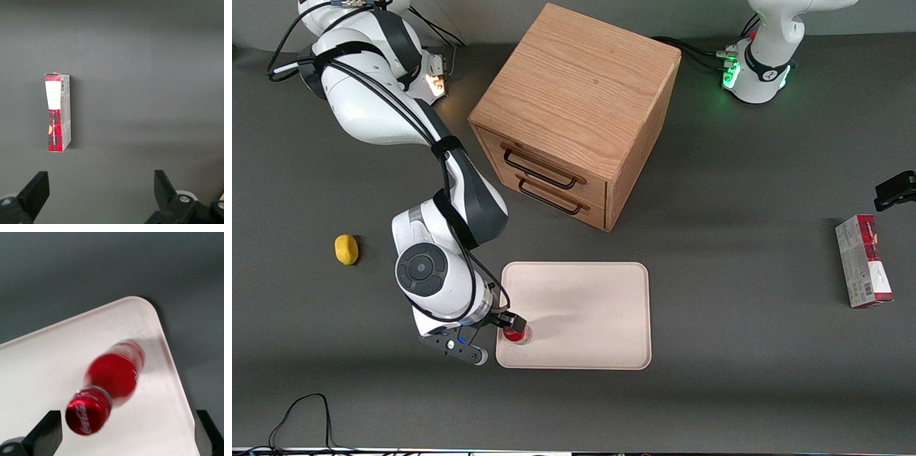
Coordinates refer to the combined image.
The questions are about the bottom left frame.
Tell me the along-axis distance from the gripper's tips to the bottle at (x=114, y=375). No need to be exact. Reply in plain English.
For the fingertips to be even with the bottle at (x=114, y=375), the arm must advance 5 cm.
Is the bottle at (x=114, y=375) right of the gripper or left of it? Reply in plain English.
Relative to the gripper, the bottle at (x=114, y=375) is on the left.
